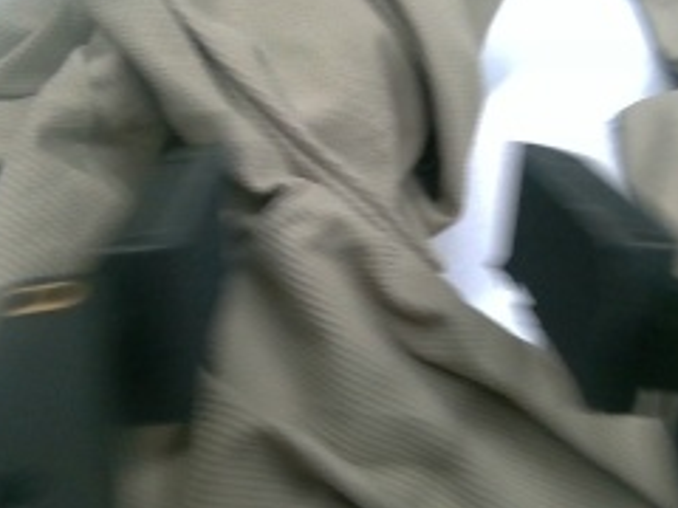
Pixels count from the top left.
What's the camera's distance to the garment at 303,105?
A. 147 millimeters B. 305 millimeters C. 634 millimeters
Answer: A
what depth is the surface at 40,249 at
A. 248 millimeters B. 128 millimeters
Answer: B
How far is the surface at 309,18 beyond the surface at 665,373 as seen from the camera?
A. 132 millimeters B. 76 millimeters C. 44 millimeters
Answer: B
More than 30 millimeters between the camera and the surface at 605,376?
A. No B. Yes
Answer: B
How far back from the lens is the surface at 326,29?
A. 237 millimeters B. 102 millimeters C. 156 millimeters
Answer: C
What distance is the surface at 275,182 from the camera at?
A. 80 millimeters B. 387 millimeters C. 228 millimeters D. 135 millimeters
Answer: D
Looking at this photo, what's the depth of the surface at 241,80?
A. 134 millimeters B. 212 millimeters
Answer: A
